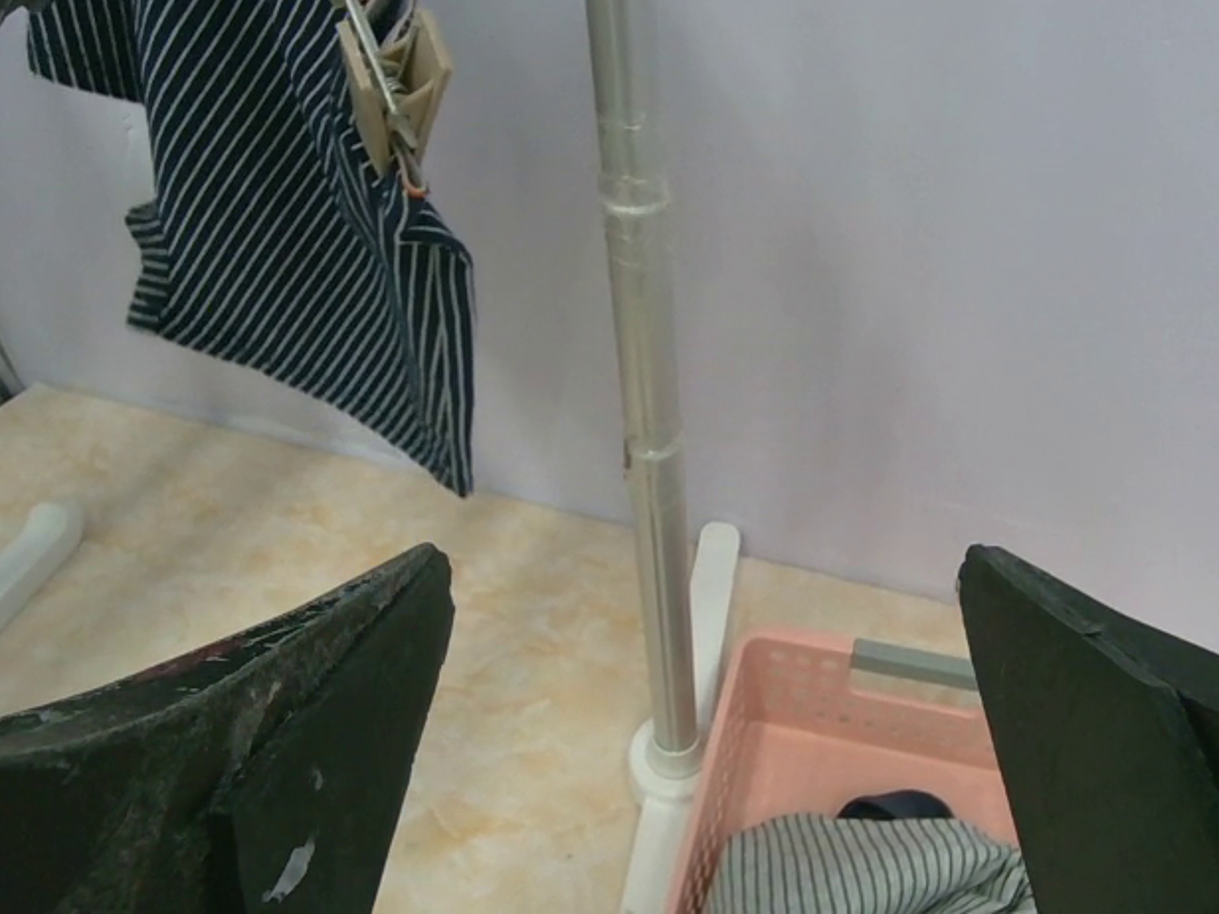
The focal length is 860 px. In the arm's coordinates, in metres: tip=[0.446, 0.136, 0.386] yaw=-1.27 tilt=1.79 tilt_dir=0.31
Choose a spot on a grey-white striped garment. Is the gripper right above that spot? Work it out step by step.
Grey-white striped garment: at (806, 863)
Where the gripper would land: below the picture
Gap right in the picture ≈ 0.047 m
Gap up in the picture ≈ 0.077 m
Picture right, in the arm's axes = (cos(yaw), sin(yaw)) = (cos(-1.27), sin(-1.27)) = (0.296, -0.955)
Picture up, in the arm's axes = (-sin(yaw), cos(yaw)) = (0.955, 0.296)
Move = gap right · picture right + gap up · picture up = 0.047 · (0.296, -0.955) + 0.077 · (0.955, 0.296) = (0.087, -0.022) m
Target = tip + move = (0.446, 0.136) + (0.087, -0.022) = (0.533, 0.114) m
Length of the move = √(0.087² + (-0.022)²) = 0.090 m
Lined up (within 0.02 m)? 0.090 ≥ 0.02, so no
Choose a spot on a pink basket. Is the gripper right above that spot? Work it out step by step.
Pink basket: at (818, 744)
Where the gripper would land: below the picture
Gap right in the picture ≈ 0.072 m
Gap up in the picture ≈ 0.199 m
Picture right, in the arm's axes = (cos(yaw), sin(yaw)) = (cos(-1.27), sin(-1.27)) = (0.296, -0.955)
Picture up, in the arm's axes = (-sin(yaw), cos(yaw)) = (0.955, 0.296)
Move = gap right · picture right + gap up · picture up = 0.072 · (0.296, -0.955) + 0.199 · (0.955, 0.296) = (0.211, -0.010) m
Target = tip + move = (0.446, 0.136) + (0.211, -0.010) = (0.657, 0.126) m
Length of the move = √(0.211² + (-0.010)²) = 0.211 m
Lined up (within 0.02 m)? 0.211 ≥ 0.02, so no
